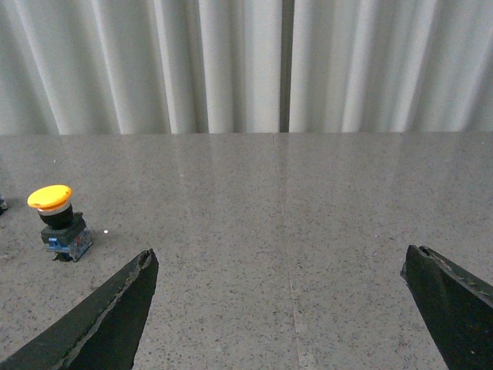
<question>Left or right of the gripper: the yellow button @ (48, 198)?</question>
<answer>Hmm, left.</answer>
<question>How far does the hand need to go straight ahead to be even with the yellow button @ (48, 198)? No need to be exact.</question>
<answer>Something like 0.18 m.</answer>
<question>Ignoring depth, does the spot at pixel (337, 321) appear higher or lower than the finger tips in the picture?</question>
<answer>In the picture, the spot at pixel (337, 321) appears lower than the finger tips.</answer>
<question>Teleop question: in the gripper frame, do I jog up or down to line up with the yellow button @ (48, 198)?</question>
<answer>Move down.</answer>
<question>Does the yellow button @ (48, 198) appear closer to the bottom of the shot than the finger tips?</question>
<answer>No.</answer>
